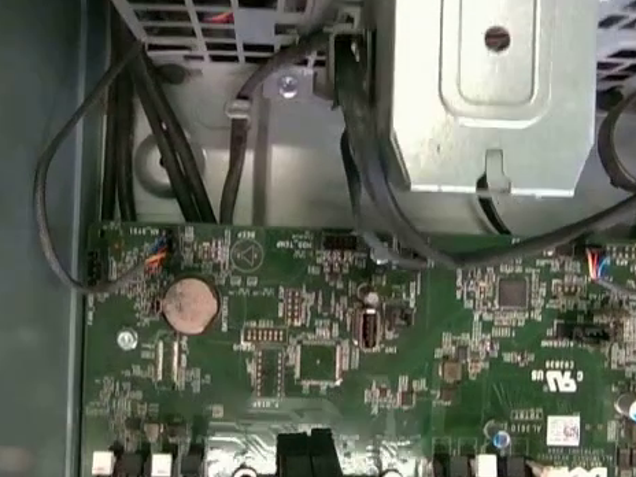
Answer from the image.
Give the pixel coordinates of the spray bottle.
I can't see the spray bottle here.
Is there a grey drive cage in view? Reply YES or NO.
YES
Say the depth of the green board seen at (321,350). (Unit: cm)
The z-distance from the camera to the green board seen at (321,350) is 20.8 cm.
